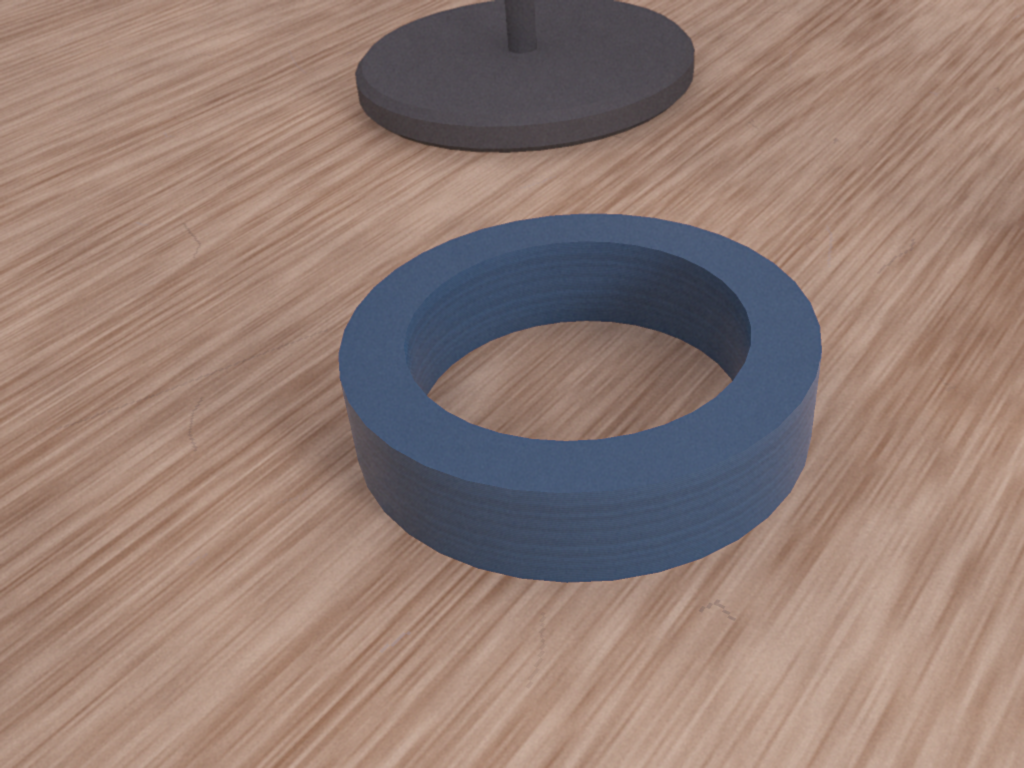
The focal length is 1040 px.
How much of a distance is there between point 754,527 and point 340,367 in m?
0.09

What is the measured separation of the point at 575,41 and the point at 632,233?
0.17 m

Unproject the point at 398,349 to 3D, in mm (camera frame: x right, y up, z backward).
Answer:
(-25, 8, -229)

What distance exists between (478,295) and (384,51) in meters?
0.19

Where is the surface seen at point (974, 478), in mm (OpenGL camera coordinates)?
(97, -20, -218)

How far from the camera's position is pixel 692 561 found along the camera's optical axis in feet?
0.68

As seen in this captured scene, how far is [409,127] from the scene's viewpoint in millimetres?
366

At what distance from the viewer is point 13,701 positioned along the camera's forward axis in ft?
0.63

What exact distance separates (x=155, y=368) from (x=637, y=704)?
0.16 metres

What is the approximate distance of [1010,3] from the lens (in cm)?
43.7

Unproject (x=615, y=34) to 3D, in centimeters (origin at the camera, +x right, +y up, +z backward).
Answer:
(4.0, 13.5, -40.4)

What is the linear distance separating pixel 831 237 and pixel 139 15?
379 mm

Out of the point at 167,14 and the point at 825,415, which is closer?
the point at 825,415

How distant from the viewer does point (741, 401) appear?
8.11 inches

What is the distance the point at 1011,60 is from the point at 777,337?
0.24m

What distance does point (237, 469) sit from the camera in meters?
0.24

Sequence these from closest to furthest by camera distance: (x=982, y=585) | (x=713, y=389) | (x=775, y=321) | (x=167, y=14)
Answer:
(x=982, y=585) → (x=775, y=321) → (x=713, y=389) → (x=167, y=14)

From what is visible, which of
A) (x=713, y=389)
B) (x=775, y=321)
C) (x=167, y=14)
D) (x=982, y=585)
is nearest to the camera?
(x=982, y=585)

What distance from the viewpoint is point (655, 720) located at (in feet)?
0.58

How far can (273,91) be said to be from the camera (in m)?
0.42

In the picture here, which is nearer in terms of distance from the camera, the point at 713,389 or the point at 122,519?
the point at 122,519

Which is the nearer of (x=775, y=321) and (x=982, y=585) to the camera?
(x=982, y=585)

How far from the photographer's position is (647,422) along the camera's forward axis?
24.0 cm
